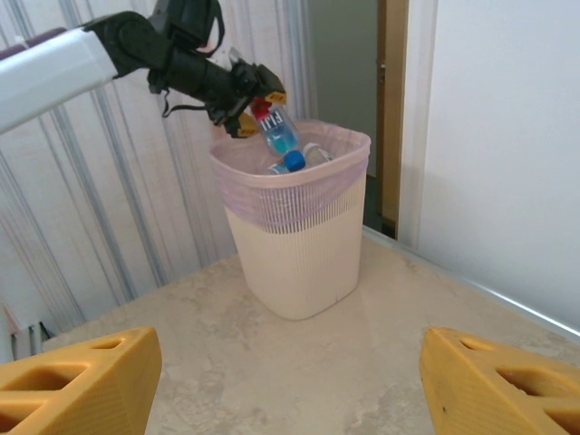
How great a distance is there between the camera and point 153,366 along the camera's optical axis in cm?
9.1

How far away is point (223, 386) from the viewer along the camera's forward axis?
1.830 feet

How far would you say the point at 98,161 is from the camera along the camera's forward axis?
27.70 inches

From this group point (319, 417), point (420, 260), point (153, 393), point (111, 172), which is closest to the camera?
point (153, 393)

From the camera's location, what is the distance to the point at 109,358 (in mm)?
73

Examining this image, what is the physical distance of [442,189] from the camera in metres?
0.787

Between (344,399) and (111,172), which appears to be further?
(111,172)

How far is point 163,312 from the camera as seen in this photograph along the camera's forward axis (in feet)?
2.376

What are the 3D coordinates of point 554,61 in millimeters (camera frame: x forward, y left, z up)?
(535, -402, 233)

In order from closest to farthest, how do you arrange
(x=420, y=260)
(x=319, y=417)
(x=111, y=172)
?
(x=319, y=417)
(x=111, y=172)
(x=420, y=260)

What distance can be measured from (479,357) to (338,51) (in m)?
2.790

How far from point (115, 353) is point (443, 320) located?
2.142 feet

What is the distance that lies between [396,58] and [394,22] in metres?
0.070

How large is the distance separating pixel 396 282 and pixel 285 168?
34.3cm

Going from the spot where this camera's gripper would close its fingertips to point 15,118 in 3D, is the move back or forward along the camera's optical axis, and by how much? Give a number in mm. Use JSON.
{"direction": "forward", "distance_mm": 252}

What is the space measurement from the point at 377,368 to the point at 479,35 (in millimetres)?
583

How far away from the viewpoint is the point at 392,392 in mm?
519

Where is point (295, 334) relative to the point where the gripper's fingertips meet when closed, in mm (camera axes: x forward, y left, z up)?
(542, -14, -179)

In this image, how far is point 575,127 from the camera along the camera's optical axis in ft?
1.781

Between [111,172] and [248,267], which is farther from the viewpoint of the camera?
[111,172]

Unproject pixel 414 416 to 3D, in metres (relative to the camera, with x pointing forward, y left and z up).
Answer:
(0.485, -0.174, -0.275)

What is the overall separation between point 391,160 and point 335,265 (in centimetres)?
36.9

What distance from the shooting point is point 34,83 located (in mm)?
345

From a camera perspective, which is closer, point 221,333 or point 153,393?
point 153,393

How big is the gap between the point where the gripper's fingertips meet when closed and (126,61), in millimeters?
406

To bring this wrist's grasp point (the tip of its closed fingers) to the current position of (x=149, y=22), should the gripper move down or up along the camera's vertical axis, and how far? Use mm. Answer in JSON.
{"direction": "up", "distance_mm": 251}

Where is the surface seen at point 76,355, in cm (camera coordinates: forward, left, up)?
(7.4, 4.4, -2.9)
